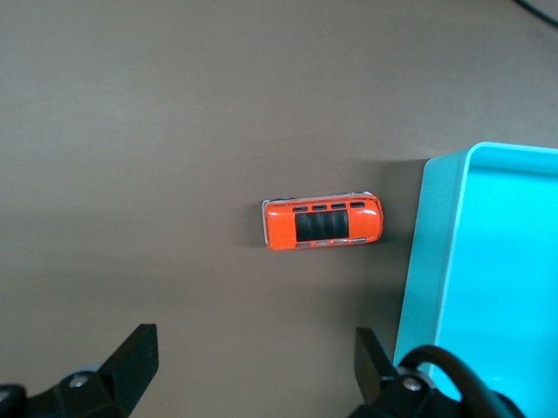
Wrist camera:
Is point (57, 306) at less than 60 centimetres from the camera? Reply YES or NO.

YES.

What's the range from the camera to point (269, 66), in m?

0.354 metres.

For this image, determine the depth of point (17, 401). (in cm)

9.7 centimetres.

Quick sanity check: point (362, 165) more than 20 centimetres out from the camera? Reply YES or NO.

YES.

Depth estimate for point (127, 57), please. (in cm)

35.1 centimetres.

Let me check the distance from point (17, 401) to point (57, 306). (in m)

0.339 metres.

